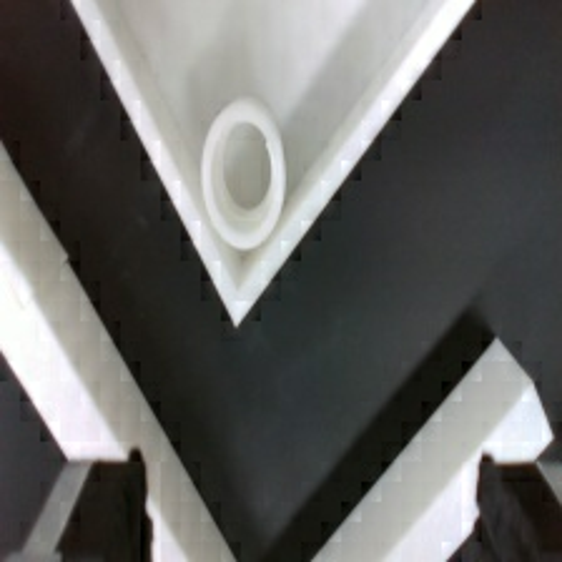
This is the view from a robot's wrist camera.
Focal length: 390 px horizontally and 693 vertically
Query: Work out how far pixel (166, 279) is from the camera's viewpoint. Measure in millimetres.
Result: approximately 197mm
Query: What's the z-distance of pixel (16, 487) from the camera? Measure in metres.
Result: approximately 0.205m
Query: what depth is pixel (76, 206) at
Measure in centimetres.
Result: approximately 18.9cm
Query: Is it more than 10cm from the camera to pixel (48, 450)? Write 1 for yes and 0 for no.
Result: 1
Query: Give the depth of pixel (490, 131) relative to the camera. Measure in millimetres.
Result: approximately 188mm
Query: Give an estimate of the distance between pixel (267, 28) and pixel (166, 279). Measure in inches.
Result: approximately 3.3in
